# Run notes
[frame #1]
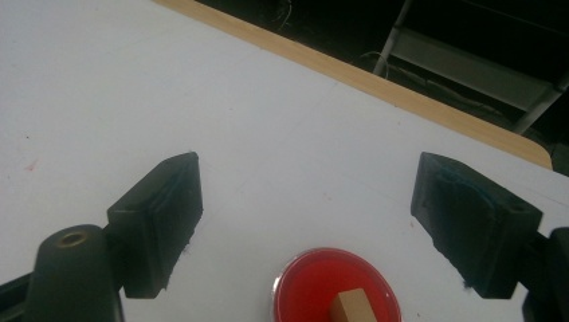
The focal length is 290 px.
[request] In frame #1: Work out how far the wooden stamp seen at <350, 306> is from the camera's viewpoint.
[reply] 14.7 cm
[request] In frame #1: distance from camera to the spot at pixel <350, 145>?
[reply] 29.5 cm
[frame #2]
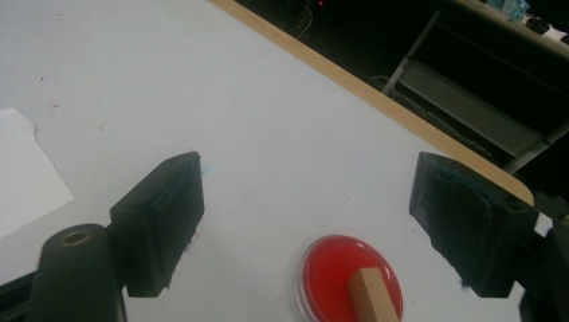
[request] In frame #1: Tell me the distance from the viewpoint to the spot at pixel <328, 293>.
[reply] 17.5 cm
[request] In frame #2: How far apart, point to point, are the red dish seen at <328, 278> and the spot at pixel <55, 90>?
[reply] 28.5 cm
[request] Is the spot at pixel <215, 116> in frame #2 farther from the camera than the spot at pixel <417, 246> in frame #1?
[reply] yes
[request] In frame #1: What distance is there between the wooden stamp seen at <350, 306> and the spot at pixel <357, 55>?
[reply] 170.7 cm
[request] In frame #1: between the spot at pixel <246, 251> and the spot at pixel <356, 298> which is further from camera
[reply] the spot at pixel <246, 251>
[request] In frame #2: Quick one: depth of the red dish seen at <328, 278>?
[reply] 20.3 cm
